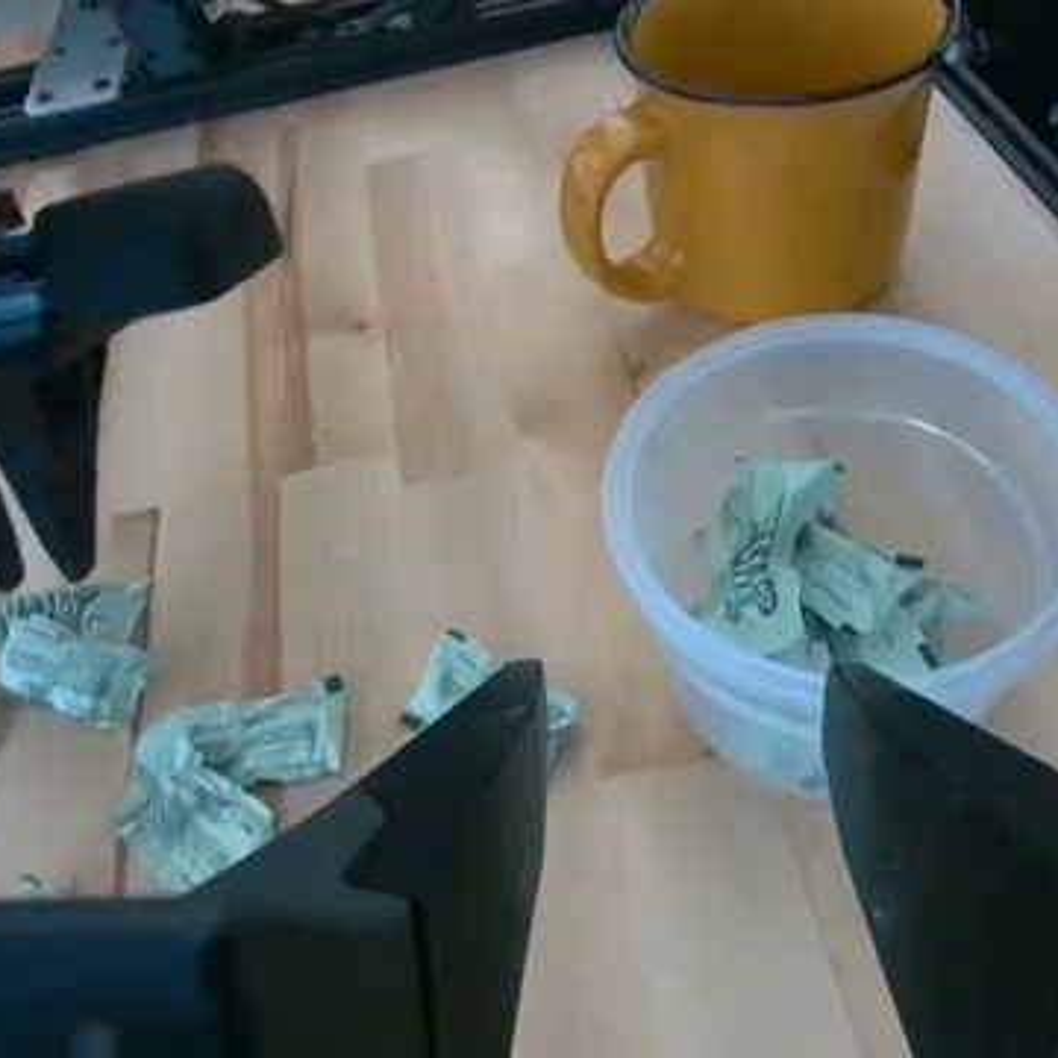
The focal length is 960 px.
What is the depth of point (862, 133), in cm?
29.7
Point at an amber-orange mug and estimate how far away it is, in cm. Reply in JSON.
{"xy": [774, 121], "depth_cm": 28.9}
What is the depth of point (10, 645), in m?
0.293
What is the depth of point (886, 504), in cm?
26.5
